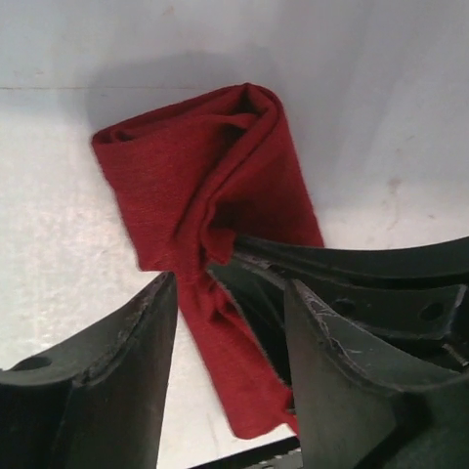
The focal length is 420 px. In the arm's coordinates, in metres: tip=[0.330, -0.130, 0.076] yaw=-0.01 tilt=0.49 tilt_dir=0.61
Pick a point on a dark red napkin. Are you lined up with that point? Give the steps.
Dark red napkin: pixel (200, 166)
Spot straight below the gripper: (172, 200)
Gap right in the image: about 0.007 m
Gap up in the image: about 0.026 m
Image right, in the arm's axes = (cos(yaw), sin(yaw)) = (cos(-0.01), sin(-0.01)) = (1.000, -0.010)
Image up, in the arm's axes = (-sin(yaw), cos(yaw)) = (0.010, 1.000)
Move = gap right * image right + gap up * image up = 0.007 * (1.000, -0.010) + 0.026 * (0.010, 1.000) = (0.007, 0.026) m
New position = tip + move = (0.330, -0.130) + (0.007, 0.026) = (0.337, -0.104) m
Distance to move = sqrt(0.007^2 + 0.026^2) = 0.027 m
Lined up (within 0.02 m)? 0.027 >= 0.02, so no
